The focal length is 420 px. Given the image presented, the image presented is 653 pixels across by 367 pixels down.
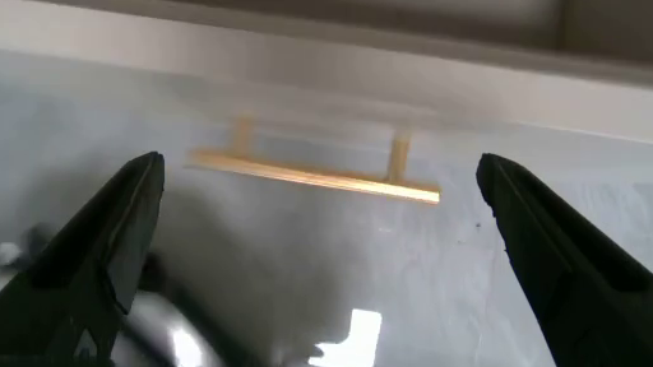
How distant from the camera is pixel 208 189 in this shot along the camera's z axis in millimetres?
645

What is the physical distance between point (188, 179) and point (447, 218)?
403mm

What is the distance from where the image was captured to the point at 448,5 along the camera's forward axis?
30.8 cm

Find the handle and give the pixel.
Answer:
(314, 176)

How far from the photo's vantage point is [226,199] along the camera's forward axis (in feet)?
2.131

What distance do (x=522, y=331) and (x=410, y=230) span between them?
23.0 cm

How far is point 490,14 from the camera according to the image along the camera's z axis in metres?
0.309

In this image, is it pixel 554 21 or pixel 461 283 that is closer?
pixel 554 21

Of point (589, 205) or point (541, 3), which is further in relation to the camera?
point (589, 205)

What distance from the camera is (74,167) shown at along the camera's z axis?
2.121 ft

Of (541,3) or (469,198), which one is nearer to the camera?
(541,3)

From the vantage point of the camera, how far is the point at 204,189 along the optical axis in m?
0.645

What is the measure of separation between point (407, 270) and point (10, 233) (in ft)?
2.084

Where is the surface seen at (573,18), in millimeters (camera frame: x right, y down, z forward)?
(173, -116, 307)

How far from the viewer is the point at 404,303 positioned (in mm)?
667

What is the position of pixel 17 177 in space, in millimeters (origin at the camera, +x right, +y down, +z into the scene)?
(-502, -9, 645)

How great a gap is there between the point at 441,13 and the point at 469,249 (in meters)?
0.445

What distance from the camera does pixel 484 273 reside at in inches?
26.38
